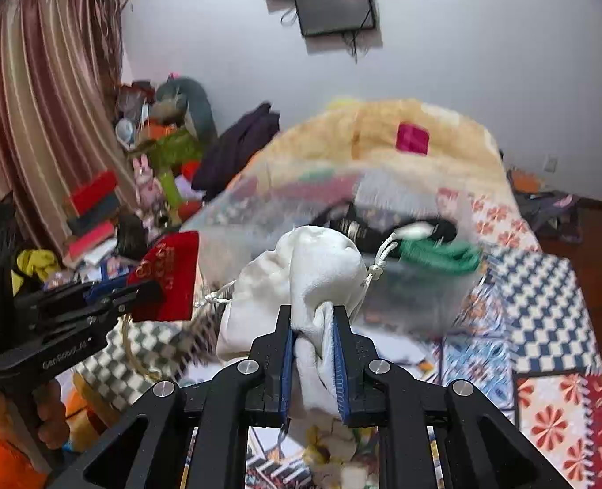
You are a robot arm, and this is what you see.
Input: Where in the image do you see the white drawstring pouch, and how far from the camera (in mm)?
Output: <308, 274>, 118 millimetres
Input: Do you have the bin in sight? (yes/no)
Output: Yes
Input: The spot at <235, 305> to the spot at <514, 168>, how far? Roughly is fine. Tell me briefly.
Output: approx 1636 millimetres
